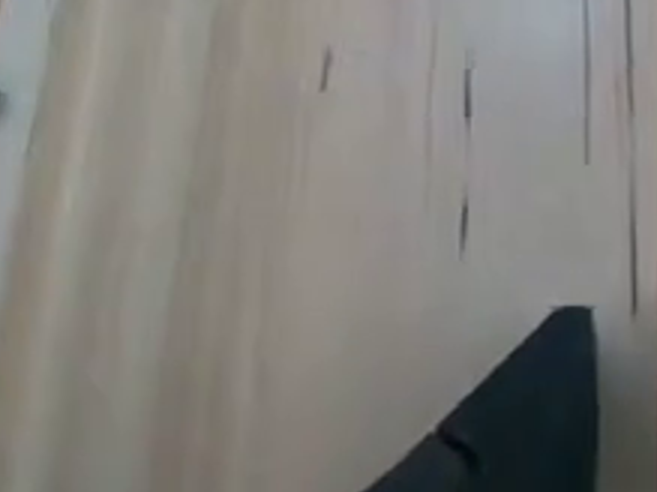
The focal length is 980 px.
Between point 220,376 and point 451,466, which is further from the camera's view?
point 220,376

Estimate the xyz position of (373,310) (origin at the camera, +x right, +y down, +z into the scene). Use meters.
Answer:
(0.006, 0.007, 0.116)

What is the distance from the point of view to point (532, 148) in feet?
0.38

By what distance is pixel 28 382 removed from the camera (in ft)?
0.41

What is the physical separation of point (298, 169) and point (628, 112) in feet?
0.13

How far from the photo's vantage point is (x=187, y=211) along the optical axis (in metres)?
0.13

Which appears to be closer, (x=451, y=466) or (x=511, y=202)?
(x=451, y=466)

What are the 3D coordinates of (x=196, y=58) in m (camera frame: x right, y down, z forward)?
(-0.016, -0.024, 0.130)

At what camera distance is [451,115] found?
119 mm

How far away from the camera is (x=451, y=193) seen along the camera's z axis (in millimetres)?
117

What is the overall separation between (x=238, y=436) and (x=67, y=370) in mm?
22

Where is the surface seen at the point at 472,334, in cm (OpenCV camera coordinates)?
(1.7, 1.0, 11.2)

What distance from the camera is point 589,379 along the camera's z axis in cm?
8.8

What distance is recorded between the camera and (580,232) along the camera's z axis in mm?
111

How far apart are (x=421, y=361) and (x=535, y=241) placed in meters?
0.02

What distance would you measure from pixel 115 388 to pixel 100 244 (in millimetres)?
18

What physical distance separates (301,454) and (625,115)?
54 mm

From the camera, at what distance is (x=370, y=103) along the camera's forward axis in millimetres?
122

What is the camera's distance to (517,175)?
11.5 centimetres

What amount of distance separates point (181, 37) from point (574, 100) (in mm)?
51
